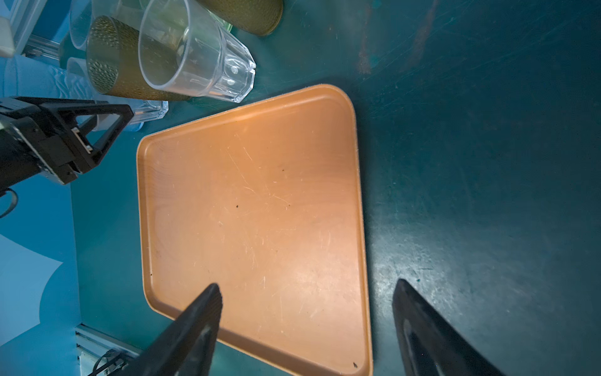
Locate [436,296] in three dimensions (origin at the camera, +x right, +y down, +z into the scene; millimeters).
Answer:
(107, 92, 167)

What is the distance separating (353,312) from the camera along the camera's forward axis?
0.196 meters

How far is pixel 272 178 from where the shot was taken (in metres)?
0.239

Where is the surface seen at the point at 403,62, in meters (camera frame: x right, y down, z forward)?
(0.085, -0.086, 0.177)

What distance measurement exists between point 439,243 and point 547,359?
0.086 meters

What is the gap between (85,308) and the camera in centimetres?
53.2

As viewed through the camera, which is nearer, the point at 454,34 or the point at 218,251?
the point at 454,34

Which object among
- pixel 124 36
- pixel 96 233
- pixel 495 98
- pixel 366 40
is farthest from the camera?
pixel 96 233

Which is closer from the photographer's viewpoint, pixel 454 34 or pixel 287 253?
pixel 454 34

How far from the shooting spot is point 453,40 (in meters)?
0.160

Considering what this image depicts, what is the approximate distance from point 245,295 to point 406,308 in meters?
0.229

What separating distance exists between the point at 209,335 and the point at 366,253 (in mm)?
145

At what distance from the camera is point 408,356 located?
3.23 inches

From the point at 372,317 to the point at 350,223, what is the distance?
0.266 feet

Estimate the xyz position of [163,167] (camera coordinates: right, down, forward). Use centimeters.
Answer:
(-22.5, -0.7, 34.4)

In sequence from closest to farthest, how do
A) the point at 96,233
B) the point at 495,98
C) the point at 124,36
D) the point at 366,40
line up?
the point at 495,98 < the point at 366,40 < the point at 124,36 < the point at 96,233

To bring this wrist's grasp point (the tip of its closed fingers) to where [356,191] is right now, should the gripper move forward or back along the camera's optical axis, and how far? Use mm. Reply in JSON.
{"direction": "forward", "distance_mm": 99}

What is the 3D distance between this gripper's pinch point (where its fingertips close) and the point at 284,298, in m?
0.161

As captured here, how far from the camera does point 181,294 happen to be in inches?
12.83

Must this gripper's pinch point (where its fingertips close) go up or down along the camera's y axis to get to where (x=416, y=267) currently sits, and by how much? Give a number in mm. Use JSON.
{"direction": "down", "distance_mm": 22}

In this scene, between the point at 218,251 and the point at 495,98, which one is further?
the point at 218,251

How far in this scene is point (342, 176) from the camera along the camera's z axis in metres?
0.200

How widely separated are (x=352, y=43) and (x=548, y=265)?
0.212 m

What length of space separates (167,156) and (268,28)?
0.789ft

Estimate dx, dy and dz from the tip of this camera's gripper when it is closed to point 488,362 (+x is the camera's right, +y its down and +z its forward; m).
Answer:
(0.051, -0.002, -0.037)

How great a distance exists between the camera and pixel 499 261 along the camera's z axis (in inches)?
5.88

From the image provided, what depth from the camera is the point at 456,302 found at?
16.1cm
